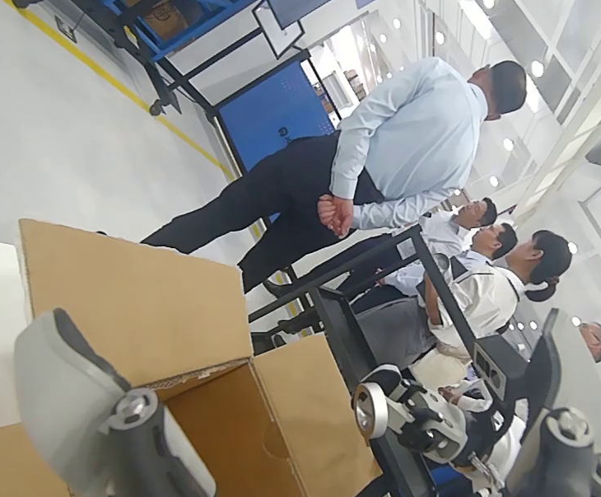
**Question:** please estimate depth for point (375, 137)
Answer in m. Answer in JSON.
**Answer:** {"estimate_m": 1.42}

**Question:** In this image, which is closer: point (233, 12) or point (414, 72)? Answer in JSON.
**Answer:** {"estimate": "point (414, 72)"}

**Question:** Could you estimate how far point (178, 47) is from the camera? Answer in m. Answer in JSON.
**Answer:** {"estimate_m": 3.21}

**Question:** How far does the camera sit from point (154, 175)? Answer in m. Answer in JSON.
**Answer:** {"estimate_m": 2.35}

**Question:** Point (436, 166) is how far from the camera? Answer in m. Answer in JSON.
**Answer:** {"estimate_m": 1.40}

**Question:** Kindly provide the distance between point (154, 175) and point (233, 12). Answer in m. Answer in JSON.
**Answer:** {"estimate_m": 1.53}

